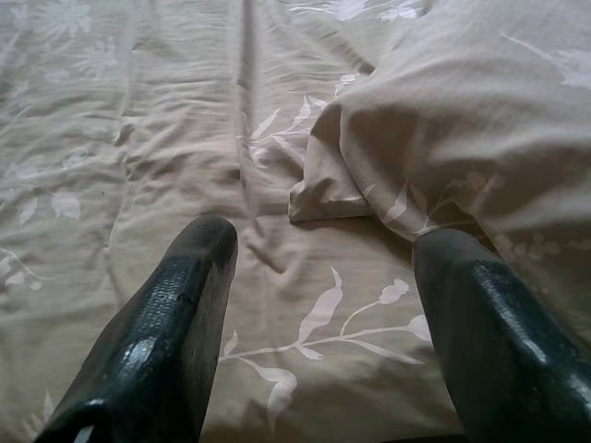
- Tell me the distance from the camera to the surface at (493, 173).
- About 277 mm.
- For the surface at (4, 302) and the surface at (479, 216), how much farther from the camera is the first?
- Approximately 56 mm.
- Depth of the surface at (175, 272) from the viewer?
- I'd say 69 mm.
- how far the surface at (479, 216) from the surface at (40, 379)
- Somewhere around 394 mm.
- Tell me the distance from the viewpoint to the surface at (501, 126).
- 274 mm or so.
- Compute the depth of the surface at (40, 379) in camera coordinates.
- That's 318 mm.
- If I'm looking through this camera, how far away is the surface at (200, 290)?
- Depth: 67 mm.
